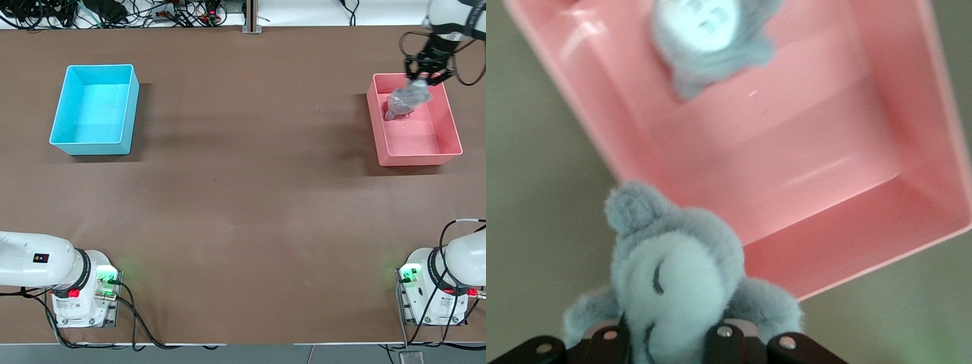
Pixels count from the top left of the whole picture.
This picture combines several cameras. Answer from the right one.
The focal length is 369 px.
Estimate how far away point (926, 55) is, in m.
0.26
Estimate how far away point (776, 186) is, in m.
0.39
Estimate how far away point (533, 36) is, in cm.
24.0
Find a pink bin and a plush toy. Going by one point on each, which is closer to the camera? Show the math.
Pink bin: pixel (888, 224), depth ≈ 34.1 cm
Plush toy: pixel (675, 287), depth ≈ 12.2 cm
Comparison: 12.2 < 34.1
Answer: plush toy
